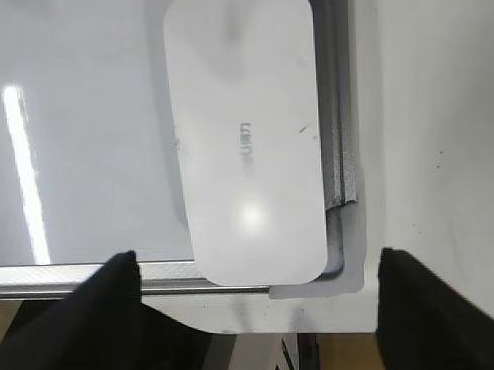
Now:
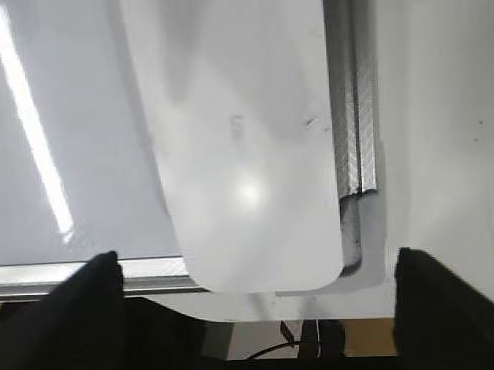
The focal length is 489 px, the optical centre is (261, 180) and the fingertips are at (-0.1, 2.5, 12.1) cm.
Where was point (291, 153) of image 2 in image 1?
[286, 158]
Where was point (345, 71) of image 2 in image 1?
[332, 106]
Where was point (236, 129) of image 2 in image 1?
[244, 134]
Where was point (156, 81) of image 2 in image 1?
[183, 91]
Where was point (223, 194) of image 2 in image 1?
[230, 193]
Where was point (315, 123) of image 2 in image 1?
[306, 131]
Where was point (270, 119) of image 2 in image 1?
[270, 127]
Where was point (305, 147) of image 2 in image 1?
[298, 151]
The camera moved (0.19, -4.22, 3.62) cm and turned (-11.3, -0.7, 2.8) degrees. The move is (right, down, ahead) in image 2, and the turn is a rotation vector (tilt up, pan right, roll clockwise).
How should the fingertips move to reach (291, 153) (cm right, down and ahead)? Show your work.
Same point in image 1: (286, 158)
Lens distortion: small
With the camera's turn undone = (286, 158) rotated by (11.3, 0.7, -2.8) degrees = (289, 58)
Disparity in y = 58 - 153 = -95 px
Pixels from centre = 58 - 180 = -122 px
Depth = (focal length × move down - pixels from centre × move ahead) / disparity = (489 × (-4.22) - (-122) × 3.62) / (-95) = (-2063.58 - (-441.64)) / (-95) = -1621.94 / (-95) = 17.1 cm
Right of the camera = (x - centre x) × depth / focal length = (291 - 261) × 17.1 / 489 = 1.0 cm
Down from the camera = (y - centre y) × depth / focal length = (153 - 180) × 17.1 / 489 = -0.9 cm
From the fingertips = (right, down, depth) - fingertips = (1.0, -0.9, 17.1) - (-0.1, 2.5, 12.1) = (1.1, -3.4, 5.0) cm
Would closing now pinch that exact spot? no
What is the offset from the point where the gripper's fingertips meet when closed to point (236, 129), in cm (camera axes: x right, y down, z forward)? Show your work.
Same point in image 1: (244, 134)
Lens distortion: small
With the camera's turn undone = (244, 134) rotated by (11.3, 0.7, -2.8) degrees = (245, 34)
Disparity in y = 34 - 129 = -95 px
Pixels from centre = 34 - 180 = -146 px
Depth = (focal length × move down - pixels from centre × move ahead) / disparity = (489 × (-4.22) - (-146) × 3.62) / (-95) = (-2063.58 - (-528.52)) / (-95) = -1535.06 / (-95) = 16.2 cm
Right of the camera = (x - centre x) × depth / focal length = (236 - 261) × 16.2 / 489 = -0.8 cm
Down from the camera = (y - centre y) × depth / focal length = (129 - 180) × 16.2 / 489 = -1.7 cm
From the fingertips = (right, down, depth) - fingertips = (-0.8, -1.7, 16.2) - (-0.1, 2.5, 12.1) = (-0.7, -4.2, 4.1) cm
Would closing now pinch that exact spot? no
